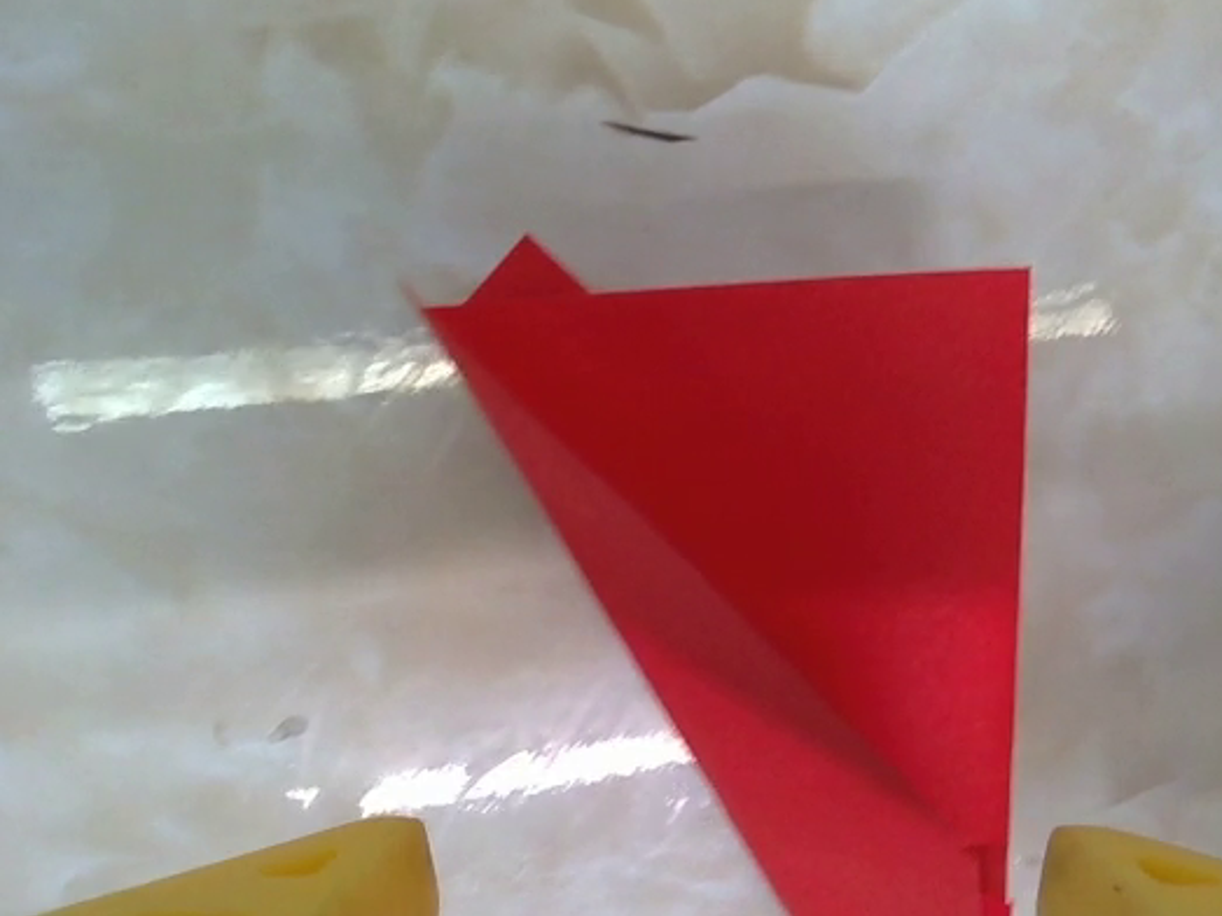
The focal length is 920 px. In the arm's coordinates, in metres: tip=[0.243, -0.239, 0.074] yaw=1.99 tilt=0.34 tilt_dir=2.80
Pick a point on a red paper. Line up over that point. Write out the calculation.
Red paper: at (776, 466)
Going straight down, the gripper lands at: (651, 663)
Error right in the image ≈ 0.018 m
Error up in the image ≈ 0.033 m
Image right, in the arm's axes = (cos(yaw), sin(yaw)) = (cos(1.99), sin(1.99)) = (-0.407, 0.913)
Image up, in the arm's axes = (-sin(yaw), cos(yaw)) = (-0.913, -0.407)
Move = error right · image right + error up · image up = 0.018 · (-0.407, 0.913) + 0.033 · (-0.913, -0.407) = (-0.037, 0.003) m
Goal = tip + move = (0.243, -0.239) + (-0.037, 0.003) = (0.206, -0.236) m
Length of the move = √((-0.037)² + 0.003²) = 0.037 m
Already lined up (within 0.02 m)? 0.037 ≥ 0.02, so no
